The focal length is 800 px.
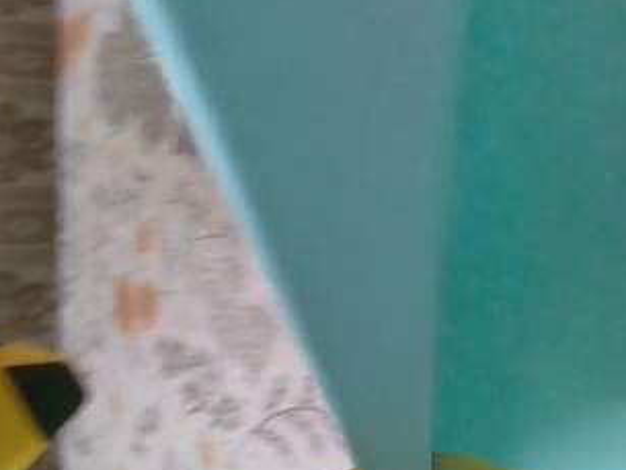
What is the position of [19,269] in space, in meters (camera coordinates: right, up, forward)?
(-0.247, -0.029, 0.720)

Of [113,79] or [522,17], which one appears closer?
[522,17]

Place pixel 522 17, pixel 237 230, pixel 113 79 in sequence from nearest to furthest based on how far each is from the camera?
1. pixel 522 17
2. pixel 237 230
3. pixel 113 79

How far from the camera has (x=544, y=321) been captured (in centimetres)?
14.9

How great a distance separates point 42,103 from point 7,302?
172mm

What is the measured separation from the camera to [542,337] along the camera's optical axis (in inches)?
5.86

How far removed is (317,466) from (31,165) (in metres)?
0.487

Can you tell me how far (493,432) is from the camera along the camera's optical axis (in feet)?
0.495

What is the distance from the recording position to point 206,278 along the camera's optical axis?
1.353ft

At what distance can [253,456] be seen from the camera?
0.373 metres

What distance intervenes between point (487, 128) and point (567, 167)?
0.056 feet

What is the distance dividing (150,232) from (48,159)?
0.959ft

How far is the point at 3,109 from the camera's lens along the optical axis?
2.311 feet

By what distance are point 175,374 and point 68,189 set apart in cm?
22.9

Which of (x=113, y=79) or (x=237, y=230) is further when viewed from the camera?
(x=113, y=79)

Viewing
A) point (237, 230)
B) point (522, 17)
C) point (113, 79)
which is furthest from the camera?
point (113, 79)

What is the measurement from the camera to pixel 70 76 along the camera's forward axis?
61.0cm

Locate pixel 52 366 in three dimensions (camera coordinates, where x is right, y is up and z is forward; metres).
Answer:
(-0.081, -0.041, 0.266)

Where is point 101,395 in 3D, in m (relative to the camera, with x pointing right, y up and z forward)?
(-0.139, -0.106, 0.563)

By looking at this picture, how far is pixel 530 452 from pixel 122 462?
423 mm

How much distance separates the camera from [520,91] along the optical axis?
0.148 m

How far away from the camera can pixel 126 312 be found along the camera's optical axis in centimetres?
51.4

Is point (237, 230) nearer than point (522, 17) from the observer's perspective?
No
